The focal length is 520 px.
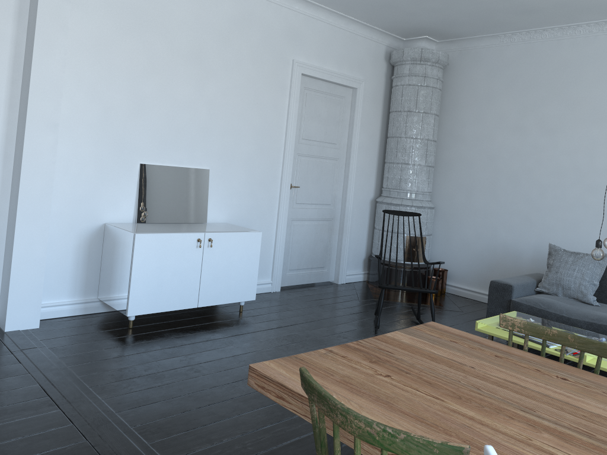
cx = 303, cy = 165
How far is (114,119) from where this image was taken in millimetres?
4258

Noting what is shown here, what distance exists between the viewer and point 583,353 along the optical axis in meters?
1.90

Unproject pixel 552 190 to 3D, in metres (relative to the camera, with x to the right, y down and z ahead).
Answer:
(2.65, 0.27, 5.56)

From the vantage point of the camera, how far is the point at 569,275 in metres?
4.72

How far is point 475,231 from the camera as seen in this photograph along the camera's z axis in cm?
616

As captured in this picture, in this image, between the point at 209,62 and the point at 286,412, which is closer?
the point at 286,412

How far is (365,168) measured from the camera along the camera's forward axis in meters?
6.47

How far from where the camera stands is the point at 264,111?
5320 millimetres

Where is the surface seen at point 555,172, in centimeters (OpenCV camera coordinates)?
(268, 7, 556)

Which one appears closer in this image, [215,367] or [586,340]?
[586,340]

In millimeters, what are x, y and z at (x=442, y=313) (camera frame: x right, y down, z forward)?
(1421, 1512, 5338)

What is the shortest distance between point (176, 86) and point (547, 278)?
3.83m

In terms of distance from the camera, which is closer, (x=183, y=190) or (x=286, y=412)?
(x=286, y=412)

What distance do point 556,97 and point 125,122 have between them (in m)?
4.40

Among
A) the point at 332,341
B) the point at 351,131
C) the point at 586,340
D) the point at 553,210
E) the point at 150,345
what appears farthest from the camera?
the point at 351,131

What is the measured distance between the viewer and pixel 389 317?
498 cm

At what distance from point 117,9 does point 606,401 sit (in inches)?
161

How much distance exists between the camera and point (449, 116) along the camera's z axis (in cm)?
653

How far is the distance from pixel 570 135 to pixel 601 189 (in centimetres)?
63

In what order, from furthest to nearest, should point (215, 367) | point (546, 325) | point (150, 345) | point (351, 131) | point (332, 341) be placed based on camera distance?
point (546, 325)
point (351, 131)
point (332, 341)
point (150, 345)
point (215, 367)

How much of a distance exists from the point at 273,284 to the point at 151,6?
2984 mm

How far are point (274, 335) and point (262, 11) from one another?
3089 mm

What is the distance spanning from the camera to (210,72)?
485cm
